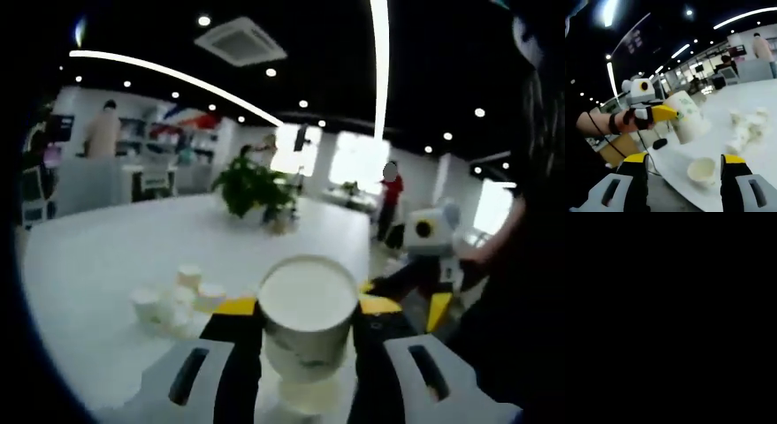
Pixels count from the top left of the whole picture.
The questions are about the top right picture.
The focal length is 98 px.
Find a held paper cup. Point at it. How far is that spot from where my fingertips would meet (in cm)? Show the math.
Where the fingertips would meet: at (691, 151), depth ≈ 12.8 cm
Held paper cup: at (687, 117), depth ≈ 15.6 cm
Ahead = object depth − fingertip depth = 15.6 − 12.8 = 2.8 cm
Right of the fingertips ≈ -0.6 cm
Down from the fingertips ≈ -4.5 cm
Straight-line distance = √(ahead² + right² + down²) = √(2.8² + (-0.6)² + (-4.5)²) = 5.3 cm
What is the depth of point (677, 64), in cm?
550.8
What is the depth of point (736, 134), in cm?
27.4
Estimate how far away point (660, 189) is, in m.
0.229
